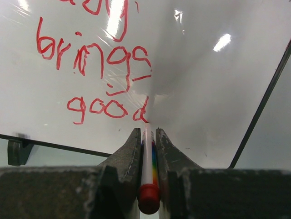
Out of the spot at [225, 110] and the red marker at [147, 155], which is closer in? The red marker at [147, 155].
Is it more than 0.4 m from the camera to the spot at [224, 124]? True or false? False.
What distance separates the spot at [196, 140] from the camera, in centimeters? 21.4 cm.
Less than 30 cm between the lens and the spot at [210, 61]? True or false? True.
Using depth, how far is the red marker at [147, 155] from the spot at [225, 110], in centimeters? 12.6 cm.
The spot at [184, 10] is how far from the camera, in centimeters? 16.1 cm.
